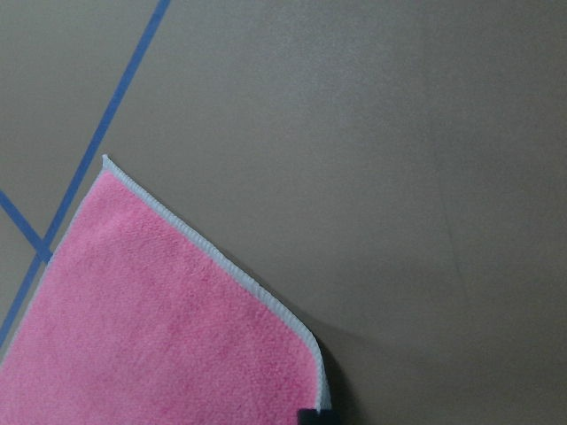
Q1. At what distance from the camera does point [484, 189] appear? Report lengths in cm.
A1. It's roughly 16.6cm from the lens.

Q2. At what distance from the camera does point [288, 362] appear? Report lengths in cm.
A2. It's roughly 19.4cm from the lens.

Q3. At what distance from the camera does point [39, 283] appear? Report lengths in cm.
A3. It's roughly 29.9cm from the lens.

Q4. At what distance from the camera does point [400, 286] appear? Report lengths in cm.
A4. It's roughly 17.8cm from the lens.

